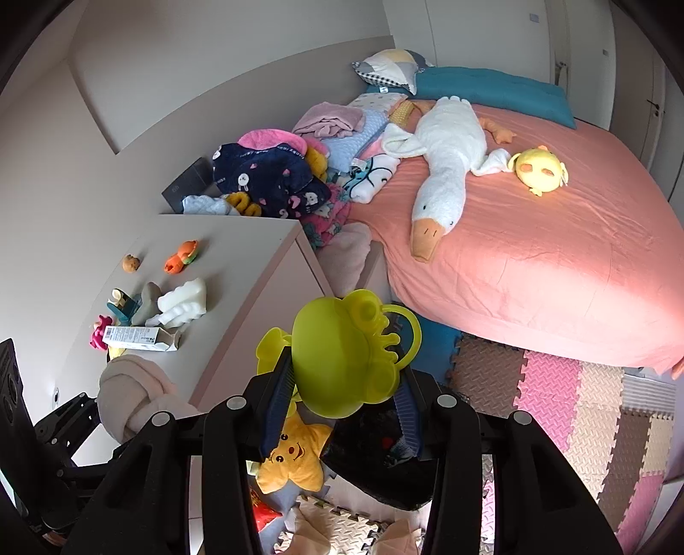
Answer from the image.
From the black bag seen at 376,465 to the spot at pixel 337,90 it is 1.715 metres.
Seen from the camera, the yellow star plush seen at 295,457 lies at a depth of 0.740 metres.
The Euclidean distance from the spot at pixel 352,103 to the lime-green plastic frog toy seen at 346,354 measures 1.526 metres.
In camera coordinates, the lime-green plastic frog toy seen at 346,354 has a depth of 0.098 metres.
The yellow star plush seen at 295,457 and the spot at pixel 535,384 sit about 0.903 metres from each other.
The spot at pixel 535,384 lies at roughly 0.731 metres from the camera.
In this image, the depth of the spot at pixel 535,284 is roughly 0.578 metres.
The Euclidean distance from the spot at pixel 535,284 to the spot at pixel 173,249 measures 0.871 metres.
